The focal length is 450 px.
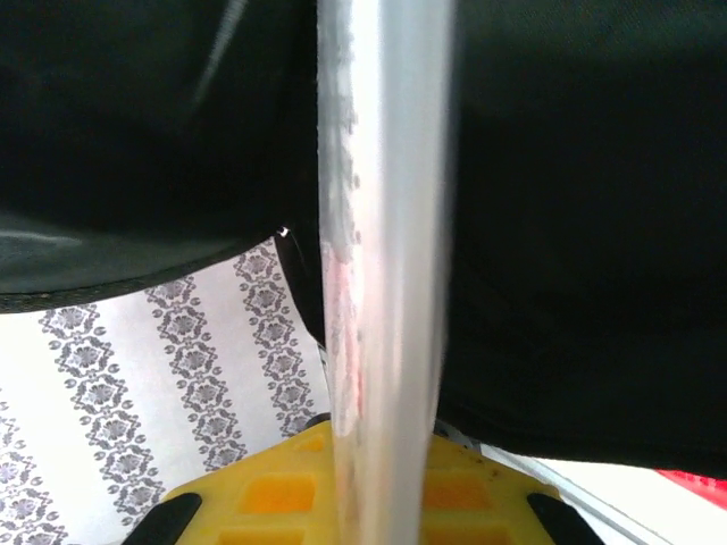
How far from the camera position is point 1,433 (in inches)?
22.77

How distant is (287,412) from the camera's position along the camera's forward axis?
2.546ft

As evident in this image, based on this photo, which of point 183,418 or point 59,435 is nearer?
point 59,435

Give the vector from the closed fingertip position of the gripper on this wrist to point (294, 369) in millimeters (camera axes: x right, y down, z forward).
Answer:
(-119, 124, 677)

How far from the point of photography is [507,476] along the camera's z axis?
0.225 feet

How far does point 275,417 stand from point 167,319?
24.9cm

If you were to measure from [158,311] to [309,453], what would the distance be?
2.120 ft

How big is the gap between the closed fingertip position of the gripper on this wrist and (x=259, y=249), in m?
0.647

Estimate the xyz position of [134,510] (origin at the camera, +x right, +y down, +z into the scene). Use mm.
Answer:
(-349, 355, 673)

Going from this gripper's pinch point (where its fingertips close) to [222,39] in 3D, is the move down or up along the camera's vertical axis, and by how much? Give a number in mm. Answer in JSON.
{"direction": "up", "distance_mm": 89}

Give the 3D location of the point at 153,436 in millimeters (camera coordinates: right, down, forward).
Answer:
(-318, 241, 671)

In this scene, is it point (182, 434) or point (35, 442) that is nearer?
point (35, 442)

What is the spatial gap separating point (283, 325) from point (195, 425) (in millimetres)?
206

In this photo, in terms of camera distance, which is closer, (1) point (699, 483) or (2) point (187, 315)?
(1) point (699, 483)

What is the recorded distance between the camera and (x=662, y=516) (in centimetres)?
26.3

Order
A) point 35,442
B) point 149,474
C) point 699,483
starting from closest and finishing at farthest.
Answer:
point 699,483, point 35,442, point 149,474

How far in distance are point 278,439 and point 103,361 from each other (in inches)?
12.25

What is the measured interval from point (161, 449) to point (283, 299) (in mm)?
294

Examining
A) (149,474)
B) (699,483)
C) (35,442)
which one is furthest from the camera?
(149,474)

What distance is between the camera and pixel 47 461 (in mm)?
607

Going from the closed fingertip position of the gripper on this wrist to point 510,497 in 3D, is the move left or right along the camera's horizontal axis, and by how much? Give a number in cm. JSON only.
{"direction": "right", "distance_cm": 2.1}

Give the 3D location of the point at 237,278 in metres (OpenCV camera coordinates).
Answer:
(-0.198, 0.002, 0.704)

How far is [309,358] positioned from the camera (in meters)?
0.780

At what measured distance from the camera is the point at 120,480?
2.161ft

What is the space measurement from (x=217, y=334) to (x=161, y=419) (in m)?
0.151

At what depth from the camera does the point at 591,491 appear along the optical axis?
0.308 m

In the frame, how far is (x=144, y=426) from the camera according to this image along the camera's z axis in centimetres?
66.3
